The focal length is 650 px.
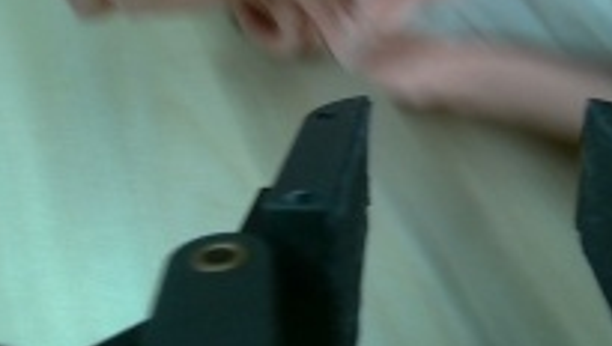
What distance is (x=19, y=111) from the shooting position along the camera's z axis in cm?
19.7

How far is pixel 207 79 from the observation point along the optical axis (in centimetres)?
18.9

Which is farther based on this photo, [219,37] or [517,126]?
[219,37]

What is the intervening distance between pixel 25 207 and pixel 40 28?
0.208 ft

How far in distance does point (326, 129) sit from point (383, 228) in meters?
0.068

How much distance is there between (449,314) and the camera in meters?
0.143

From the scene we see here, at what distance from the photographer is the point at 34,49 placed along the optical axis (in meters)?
0.208

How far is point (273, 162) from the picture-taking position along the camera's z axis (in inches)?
6.71

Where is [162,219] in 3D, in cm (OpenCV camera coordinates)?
(-3.4, 1.1, 17.0)

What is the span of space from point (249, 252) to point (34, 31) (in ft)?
0.546

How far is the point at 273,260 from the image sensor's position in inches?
2.94

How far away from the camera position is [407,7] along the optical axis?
0.468 feet

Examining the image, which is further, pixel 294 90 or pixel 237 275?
pixel 294 90

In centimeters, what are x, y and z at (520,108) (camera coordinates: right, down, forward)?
(4.9, -1.4, 14.3)

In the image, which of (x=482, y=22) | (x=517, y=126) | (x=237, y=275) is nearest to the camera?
(x=237, y=275)

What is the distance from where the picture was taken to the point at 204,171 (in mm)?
174

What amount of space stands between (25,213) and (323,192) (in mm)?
126

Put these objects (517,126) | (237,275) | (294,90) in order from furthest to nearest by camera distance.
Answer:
(294,90) → (517,126) → (237,275)

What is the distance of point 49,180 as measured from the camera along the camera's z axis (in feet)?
0.600

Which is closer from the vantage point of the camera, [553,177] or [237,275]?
[237,275]

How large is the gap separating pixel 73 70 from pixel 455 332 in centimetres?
13.3

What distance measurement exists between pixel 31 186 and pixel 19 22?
0.063 meters

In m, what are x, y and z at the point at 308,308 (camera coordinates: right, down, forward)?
(0.001, 0.016, 0.078)
